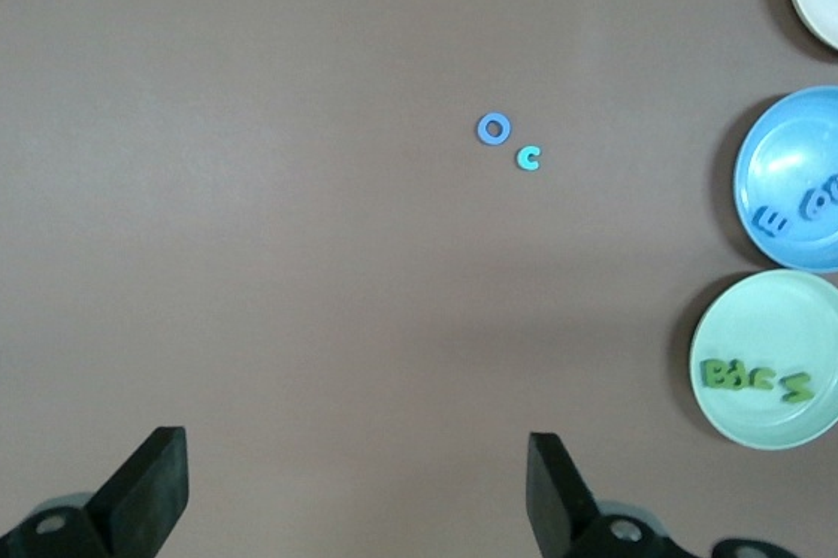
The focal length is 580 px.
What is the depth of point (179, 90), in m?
0.592
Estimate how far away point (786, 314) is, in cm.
64.6
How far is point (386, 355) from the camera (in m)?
0.625
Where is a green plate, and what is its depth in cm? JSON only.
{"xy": [776, 370], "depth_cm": 65.0}
